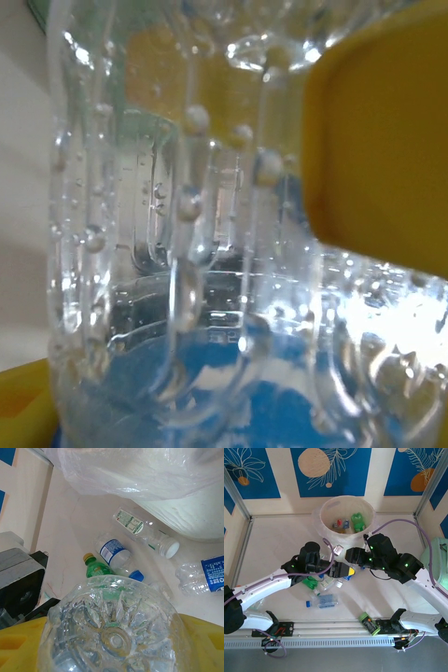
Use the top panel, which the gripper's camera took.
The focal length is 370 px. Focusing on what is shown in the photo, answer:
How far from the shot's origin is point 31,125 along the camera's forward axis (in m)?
0.40

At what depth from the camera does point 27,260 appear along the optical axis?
34.4 cm

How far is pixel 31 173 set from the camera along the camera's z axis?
0.38 meters

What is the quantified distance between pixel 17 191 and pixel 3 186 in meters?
0.01

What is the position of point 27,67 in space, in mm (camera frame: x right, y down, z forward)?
(-232, -184, 427)

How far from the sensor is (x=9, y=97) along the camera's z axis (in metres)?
0.39

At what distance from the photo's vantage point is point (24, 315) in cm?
32.3

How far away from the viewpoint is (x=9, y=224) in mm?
341

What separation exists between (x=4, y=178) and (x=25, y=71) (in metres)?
0.15

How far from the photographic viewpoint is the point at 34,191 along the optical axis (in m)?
0.38

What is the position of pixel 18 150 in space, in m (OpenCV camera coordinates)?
(-0.214, -0.076, 0.377)

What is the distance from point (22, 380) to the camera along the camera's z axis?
0.236 feet

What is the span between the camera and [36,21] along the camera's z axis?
18.29 inches

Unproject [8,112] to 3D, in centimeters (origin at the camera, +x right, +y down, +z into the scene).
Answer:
(-22.7, -11.8, 38.3)
